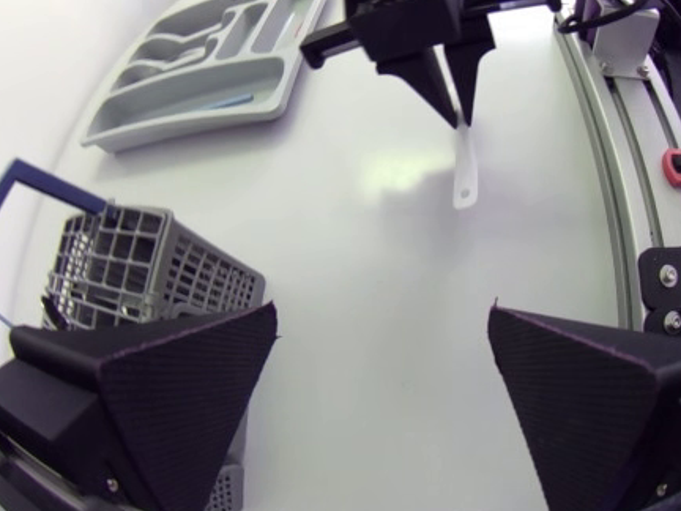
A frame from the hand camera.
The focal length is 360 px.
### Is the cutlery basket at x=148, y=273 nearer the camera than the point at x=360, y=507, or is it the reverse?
the cutlery basket at x=148, y=273

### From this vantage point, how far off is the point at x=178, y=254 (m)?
0.202m

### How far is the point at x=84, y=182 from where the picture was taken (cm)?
47.4cm

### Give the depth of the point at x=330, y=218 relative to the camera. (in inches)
11.5in

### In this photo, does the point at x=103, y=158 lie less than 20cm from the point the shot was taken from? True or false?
false

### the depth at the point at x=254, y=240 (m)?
0.311m

